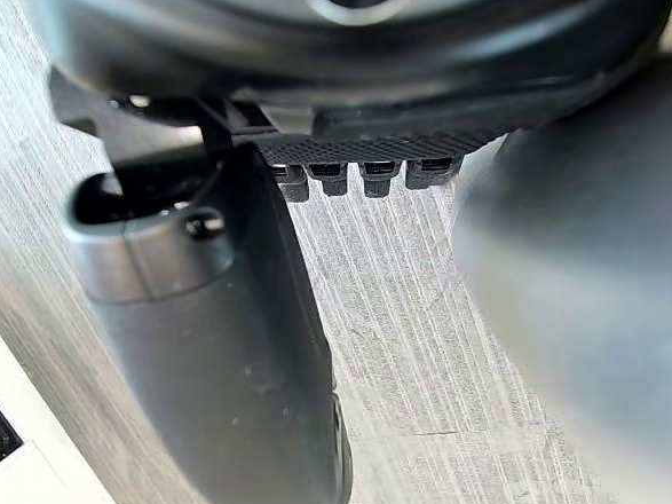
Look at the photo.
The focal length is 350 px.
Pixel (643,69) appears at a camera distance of 0.063 m.
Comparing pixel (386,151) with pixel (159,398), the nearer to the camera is pixel (159,398).
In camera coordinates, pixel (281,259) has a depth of 0.063 m.
